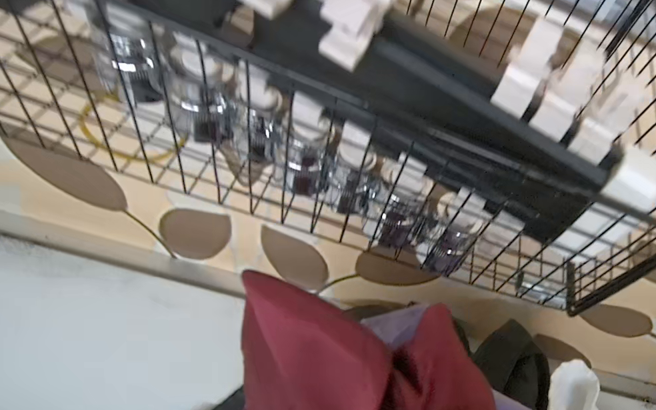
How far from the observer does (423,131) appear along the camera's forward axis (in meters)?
0.15

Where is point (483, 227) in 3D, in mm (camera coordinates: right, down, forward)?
(64, 9, 176)

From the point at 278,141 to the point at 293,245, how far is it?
0.32 meters

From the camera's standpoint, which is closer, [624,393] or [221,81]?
[221,81]

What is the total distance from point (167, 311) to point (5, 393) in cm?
12.8

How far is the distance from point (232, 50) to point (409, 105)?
2.42 inches

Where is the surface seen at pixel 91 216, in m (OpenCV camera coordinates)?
(-0.236, 0.013, 0.568)

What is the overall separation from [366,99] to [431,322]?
0.282 feet

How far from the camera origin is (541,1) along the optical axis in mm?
242

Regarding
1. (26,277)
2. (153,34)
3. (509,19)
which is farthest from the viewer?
(26,277)

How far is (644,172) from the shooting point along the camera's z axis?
5.05 inches

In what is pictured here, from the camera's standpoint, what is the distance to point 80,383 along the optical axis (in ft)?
1.57

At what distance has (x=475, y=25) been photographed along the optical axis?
27.3 cm

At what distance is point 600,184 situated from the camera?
13.4 centimetres

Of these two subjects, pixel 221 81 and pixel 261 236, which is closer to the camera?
pixel 221 81

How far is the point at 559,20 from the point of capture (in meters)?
0.24

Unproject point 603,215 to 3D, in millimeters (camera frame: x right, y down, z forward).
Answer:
(95, 3, 137)

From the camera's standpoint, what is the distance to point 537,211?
15.4 centimetres

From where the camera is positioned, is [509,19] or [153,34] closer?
[153,34]

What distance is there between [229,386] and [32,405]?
0.493 ft

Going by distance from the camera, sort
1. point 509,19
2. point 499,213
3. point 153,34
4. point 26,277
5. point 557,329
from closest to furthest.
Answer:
1. point 499,213
2. point 153,34
3. point 509,19
4. point 557,329
5. point 26,277

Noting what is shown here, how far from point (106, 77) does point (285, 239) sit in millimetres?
299

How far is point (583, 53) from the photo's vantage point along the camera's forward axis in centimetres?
12.3
